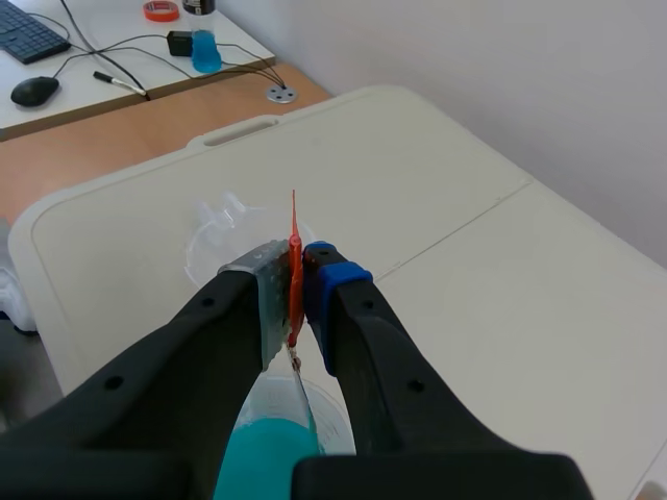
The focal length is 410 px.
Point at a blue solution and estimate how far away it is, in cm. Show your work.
Position in the image: (206, 61)
Edges: (192, 51), (218, 51)
Size in pixels = 218 - 192 = 26 px
Real size ≈ 6.2 cm
Depth = focal length · real size / size in pixels = 410 · 6.2 / 26 = 97.8 cm
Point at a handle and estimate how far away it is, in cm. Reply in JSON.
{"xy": [242, 129], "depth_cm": 54.1}
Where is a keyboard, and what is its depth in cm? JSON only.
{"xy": [26, 39], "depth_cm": 97.4}
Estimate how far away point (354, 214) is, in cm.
45.3
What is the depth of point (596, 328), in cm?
39.2
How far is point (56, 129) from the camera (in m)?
0.816
